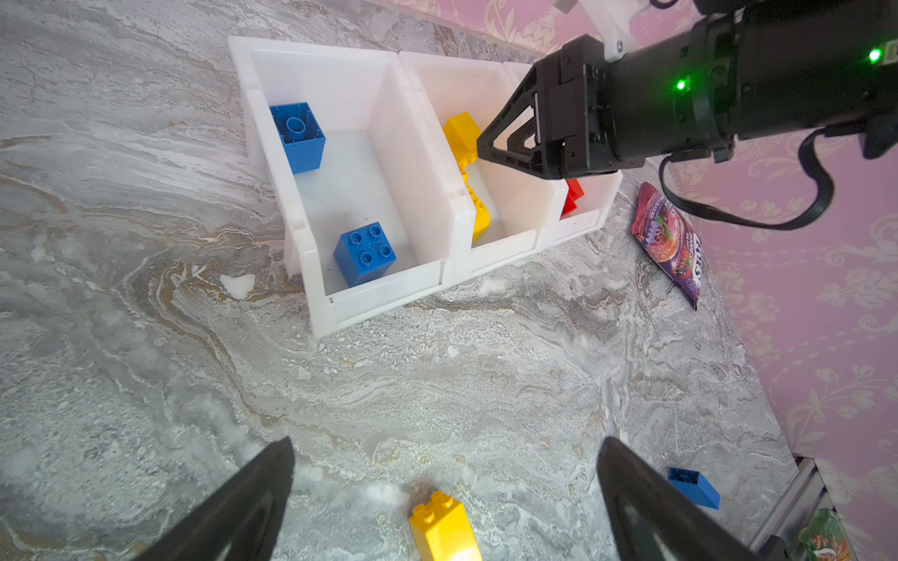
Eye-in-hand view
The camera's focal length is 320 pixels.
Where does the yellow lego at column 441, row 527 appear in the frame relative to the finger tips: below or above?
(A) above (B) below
B

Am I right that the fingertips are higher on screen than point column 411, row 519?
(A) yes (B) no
A

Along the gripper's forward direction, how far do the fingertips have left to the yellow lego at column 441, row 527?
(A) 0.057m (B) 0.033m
A

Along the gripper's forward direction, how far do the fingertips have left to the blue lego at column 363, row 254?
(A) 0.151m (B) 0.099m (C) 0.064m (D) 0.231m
A

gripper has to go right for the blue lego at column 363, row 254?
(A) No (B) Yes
A

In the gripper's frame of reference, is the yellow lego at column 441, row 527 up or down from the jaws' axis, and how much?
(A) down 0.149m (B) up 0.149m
A

